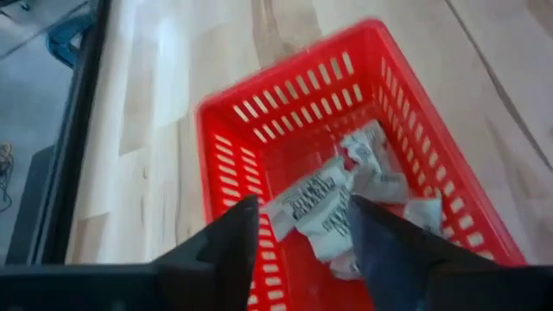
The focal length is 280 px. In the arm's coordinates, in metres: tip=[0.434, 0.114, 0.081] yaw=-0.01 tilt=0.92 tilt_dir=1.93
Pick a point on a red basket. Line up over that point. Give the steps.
Red basket: pixel (346, 173)
Going straight down, the gripper lands at: (334, 229)
Gap right in the picture: about 0.009 m
Gap up in the picture: about 0.033 m
Picture right, in the arm's axes = (cos(yaw), sin(yaw)) = (cos(-0.01), sin(-0.01)) = (1.000, -0.010)
Picture up, in the arm's axes = (-sin(yaw), cos(yaw)) = (0.010, 1.000)
Move = gap right * picture right + gap up * picture up = 0.009 * (1.000, -0.010) + 0.033 * (0.010, 1.000) = (0.009, 0.033) m
Goal = tip + move = (0.434, 0.114) + (0.009, 0.033) = (0.443, 0.147) m
Length of the move = sqrt(0.009^2 + 0.033^2) = 0.034 m
Lined up before the move (within 0.02 m)? 0.034 >= 0.02, so no
